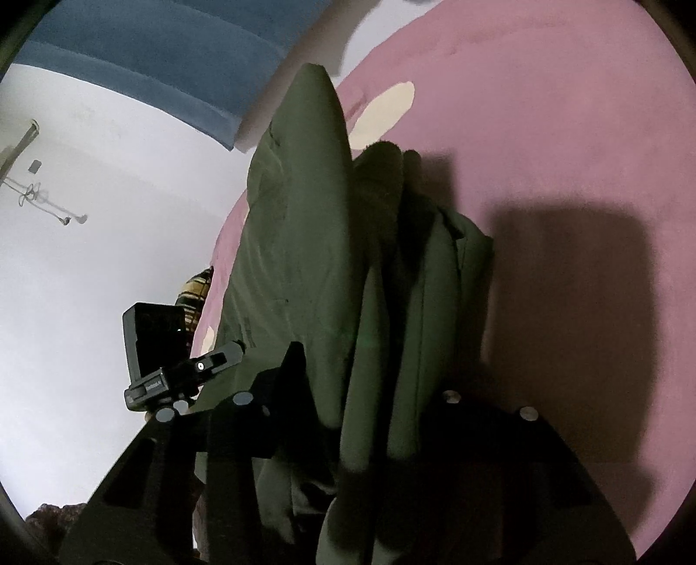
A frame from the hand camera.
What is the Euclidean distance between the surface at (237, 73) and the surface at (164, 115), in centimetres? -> about 46.6 centimetres
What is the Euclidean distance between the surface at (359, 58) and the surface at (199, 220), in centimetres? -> about 112.4 centimetres
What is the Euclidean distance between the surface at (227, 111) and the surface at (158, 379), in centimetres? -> about 66.5 centimetres
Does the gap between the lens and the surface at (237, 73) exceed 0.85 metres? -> no
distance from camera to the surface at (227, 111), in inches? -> about 21.5 inches
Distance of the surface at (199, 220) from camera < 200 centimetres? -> yes
